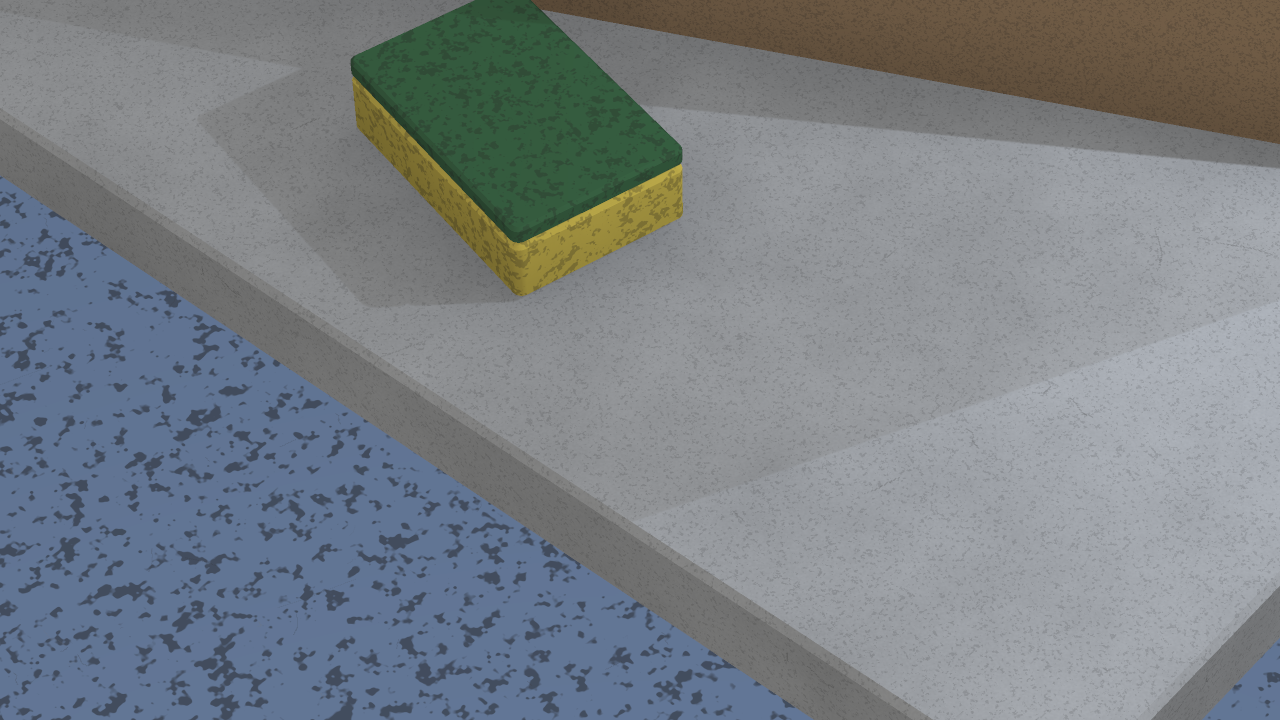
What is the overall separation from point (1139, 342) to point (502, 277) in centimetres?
17.3

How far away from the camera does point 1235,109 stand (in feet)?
3.29

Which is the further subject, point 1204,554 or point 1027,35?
point 1027,35

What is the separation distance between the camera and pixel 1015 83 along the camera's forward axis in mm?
1021

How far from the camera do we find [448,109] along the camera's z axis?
98.3cm

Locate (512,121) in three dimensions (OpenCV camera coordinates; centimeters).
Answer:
(-3.5, -6.6, 98.0)

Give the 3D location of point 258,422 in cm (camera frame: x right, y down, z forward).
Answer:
(-20.6, 3.4, 192.9)

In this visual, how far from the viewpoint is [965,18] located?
1008mm

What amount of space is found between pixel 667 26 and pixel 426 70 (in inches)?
3.35

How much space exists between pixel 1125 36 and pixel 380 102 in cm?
20.9

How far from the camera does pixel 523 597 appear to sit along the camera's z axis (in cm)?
184.3

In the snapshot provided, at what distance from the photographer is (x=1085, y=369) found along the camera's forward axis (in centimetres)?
95.0

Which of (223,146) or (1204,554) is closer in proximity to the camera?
(1204,554)

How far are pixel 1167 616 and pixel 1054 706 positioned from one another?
0.04 metres

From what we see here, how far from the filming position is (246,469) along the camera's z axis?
1906 mm

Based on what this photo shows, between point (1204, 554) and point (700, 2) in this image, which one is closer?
point (1204, 554)

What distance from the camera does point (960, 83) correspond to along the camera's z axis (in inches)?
40.42

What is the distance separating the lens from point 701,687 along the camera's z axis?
180.1cm

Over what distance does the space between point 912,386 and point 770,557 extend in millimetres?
71

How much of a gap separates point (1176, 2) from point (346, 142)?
237 millimetres

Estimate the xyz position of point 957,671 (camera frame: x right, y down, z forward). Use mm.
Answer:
(79, 77, 882)
